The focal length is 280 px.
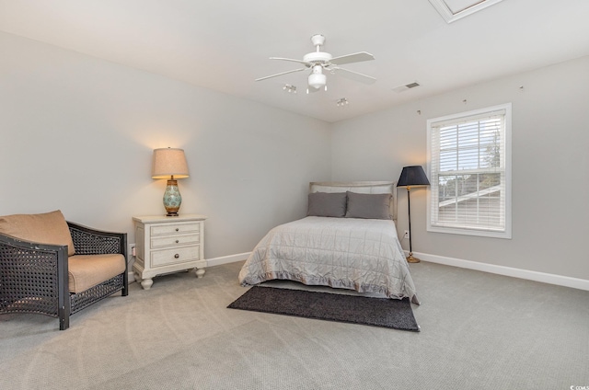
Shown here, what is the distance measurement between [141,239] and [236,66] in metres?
2.26

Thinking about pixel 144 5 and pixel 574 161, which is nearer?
pixel 144 5

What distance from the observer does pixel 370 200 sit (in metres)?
4.09

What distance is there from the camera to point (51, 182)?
2824mm

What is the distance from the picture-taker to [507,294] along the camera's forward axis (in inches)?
112

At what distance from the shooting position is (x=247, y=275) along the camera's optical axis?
123 inches

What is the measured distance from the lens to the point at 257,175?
455cm

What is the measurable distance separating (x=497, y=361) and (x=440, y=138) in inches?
130

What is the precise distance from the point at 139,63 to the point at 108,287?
2464 mm

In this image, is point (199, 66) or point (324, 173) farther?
point (324, 173)

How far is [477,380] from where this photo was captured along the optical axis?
5.08 ft

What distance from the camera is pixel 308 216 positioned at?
435cm

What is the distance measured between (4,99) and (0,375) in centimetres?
241

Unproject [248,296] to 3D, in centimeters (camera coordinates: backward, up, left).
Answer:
(-279, -102, 47)

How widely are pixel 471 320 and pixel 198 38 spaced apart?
137 inches

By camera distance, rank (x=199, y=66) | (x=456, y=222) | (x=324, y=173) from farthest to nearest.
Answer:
(x=324, y=173)
(x=456, y=222)
(x=199, y=66)

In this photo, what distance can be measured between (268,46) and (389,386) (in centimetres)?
293

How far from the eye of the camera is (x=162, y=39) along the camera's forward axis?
2668mm

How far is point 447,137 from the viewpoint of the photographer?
4156mm

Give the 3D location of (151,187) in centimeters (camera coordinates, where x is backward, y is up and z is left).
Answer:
(-350, 10, 181)

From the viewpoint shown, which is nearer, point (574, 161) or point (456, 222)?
point (574, 161)

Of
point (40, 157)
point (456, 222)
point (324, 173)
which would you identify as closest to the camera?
point (40, 157)

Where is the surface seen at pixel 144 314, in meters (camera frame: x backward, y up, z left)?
(-2.41, -1.03, 1.30)
